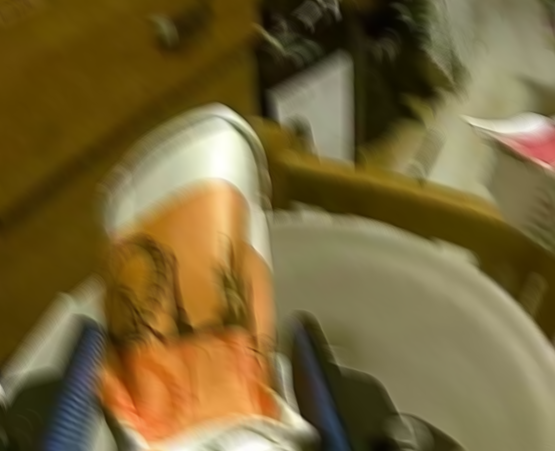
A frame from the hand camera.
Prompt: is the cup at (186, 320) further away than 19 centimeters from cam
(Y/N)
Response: N.

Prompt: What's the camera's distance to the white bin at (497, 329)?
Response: 23.3 centimeters.

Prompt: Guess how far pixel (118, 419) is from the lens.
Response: 8.7 centimeters.

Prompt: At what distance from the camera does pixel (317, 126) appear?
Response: 97.2 centimeters.

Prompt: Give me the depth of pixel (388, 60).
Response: 109.6 centimeters.

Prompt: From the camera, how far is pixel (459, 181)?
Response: 114.6 centimeters.

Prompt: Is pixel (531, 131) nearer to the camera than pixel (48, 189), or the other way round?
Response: Pixel (531, 131).

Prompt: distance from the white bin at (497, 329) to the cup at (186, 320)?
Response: 18.6 centimeters.

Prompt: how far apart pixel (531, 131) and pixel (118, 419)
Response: 12.9 centimeters.

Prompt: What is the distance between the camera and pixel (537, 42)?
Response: 173.3 centimeters.

